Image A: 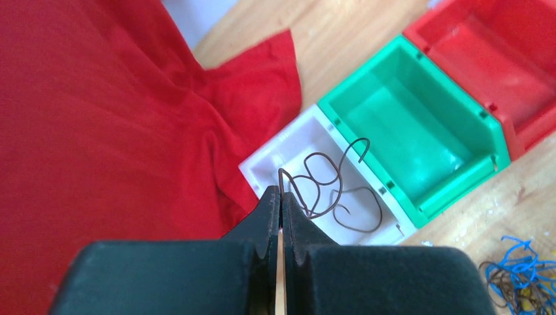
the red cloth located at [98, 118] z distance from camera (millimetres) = 231
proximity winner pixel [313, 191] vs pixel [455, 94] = pixel [455, 94]
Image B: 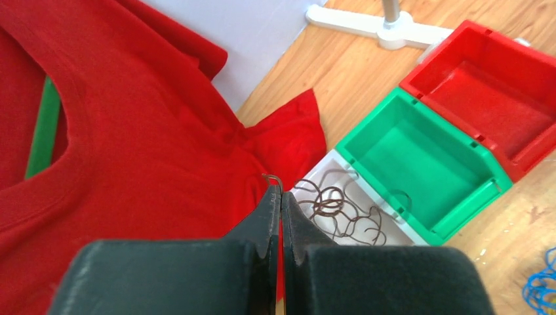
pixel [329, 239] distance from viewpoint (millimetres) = 85
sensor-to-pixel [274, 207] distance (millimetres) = 115
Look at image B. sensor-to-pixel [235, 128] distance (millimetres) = 554
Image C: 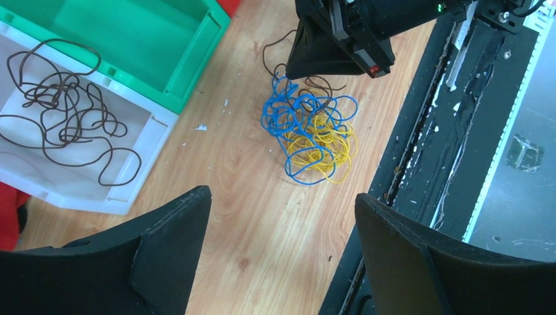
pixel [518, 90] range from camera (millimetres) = 402
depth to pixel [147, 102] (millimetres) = 270
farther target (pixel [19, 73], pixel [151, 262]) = pixel [19, 73]
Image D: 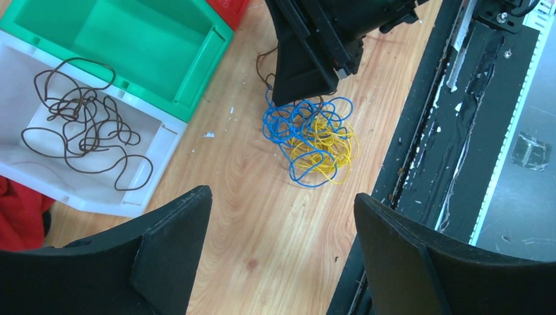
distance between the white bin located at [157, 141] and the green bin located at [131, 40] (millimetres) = 142
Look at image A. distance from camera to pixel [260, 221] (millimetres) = 98
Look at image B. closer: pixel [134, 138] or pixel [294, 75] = pixel [134, 138]
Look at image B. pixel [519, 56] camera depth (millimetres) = 334
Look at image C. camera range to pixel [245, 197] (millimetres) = 347
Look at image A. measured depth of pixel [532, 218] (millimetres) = 313
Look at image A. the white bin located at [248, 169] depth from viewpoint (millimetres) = 344
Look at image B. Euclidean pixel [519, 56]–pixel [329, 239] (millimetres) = 395
